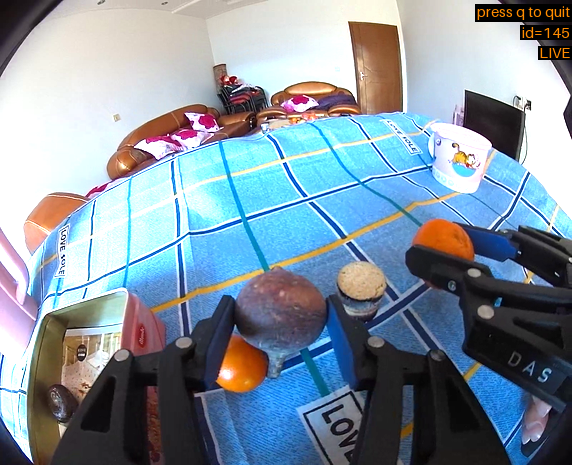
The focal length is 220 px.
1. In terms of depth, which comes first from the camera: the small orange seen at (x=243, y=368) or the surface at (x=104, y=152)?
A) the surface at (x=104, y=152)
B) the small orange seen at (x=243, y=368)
B
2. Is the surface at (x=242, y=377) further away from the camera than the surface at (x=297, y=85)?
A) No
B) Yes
A
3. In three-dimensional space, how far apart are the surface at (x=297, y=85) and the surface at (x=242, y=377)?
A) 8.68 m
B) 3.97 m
B
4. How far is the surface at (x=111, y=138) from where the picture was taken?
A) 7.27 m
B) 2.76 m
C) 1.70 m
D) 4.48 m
C
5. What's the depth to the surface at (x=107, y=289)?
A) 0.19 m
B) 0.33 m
A
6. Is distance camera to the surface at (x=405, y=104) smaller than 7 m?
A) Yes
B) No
A
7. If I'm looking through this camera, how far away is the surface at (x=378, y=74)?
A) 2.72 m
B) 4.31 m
A
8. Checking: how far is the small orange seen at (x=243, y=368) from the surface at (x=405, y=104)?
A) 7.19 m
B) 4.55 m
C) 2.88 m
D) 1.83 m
B
